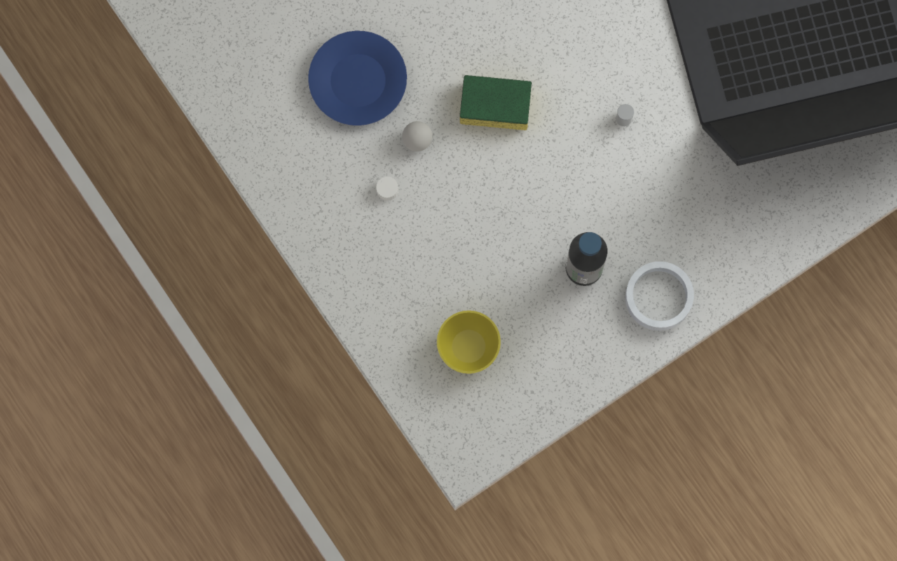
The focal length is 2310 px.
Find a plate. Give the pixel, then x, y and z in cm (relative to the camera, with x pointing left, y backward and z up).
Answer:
(357, 78), at (13.0, -329.9, 28.9)

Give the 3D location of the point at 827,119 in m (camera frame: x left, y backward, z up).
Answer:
(-0.518, -3.160, 0.220)

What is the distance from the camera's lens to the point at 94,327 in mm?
4076

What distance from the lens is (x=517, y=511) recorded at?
13.139 feet

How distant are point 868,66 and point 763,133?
23.5cm

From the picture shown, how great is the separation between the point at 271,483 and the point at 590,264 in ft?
3.580

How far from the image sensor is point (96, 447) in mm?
4032

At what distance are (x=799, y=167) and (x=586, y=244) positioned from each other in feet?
1.240

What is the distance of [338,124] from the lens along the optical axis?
3.289m

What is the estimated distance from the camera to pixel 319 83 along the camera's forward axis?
3.289 m

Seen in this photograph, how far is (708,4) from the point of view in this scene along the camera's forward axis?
3.311 m

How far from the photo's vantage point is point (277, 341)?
4.069 meters

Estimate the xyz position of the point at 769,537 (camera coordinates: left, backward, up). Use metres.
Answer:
(-0.556, -3.993, -0.444)

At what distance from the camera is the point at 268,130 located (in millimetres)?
3288

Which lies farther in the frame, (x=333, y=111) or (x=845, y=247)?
(x=845, y=247)

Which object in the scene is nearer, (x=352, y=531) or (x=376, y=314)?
(x=376, y=314)

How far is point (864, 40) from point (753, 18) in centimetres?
16.1

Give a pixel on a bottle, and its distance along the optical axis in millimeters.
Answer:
(586, 259), 3112 millimeters
